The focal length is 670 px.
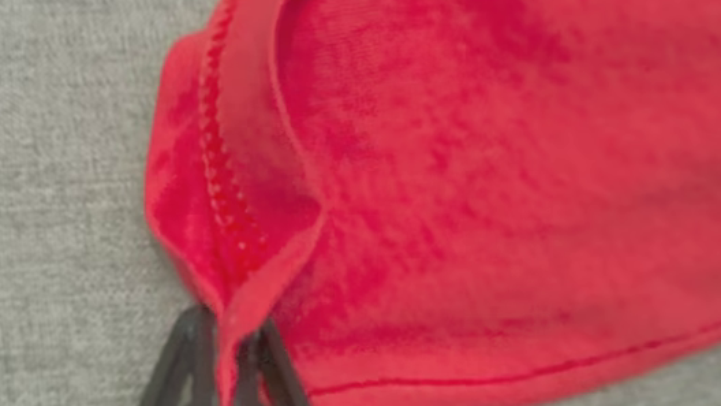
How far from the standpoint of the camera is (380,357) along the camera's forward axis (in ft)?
0.317

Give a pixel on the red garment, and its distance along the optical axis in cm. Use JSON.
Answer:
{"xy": [560, 136], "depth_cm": 11.2}

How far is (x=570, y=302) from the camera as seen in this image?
106mm

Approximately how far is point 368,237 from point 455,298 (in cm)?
1.5

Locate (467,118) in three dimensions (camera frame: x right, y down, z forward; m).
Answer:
(0.016, -0.013, 0.111)

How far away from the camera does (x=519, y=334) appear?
4.10 inches

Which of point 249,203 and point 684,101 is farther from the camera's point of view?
point 684,101

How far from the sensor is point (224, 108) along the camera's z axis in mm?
100

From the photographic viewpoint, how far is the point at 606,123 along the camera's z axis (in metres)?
0.114

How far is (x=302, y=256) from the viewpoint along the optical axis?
0.092 m

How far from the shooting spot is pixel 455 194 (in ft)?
0.350

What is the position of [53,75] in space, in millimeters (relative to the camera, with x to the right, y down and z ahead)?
(-51, -22, 108)

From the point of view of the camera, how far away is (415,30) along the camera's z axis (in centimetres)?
11.3

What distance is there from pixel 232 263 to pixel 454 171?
0.120 ft

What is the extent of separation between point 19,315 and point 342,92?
59mm

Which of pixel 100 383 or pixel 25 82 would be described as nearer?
pixel 100 383

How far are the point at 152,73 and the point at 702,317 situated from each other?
0.095 m

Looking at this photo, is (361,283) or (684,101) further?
(684,101)
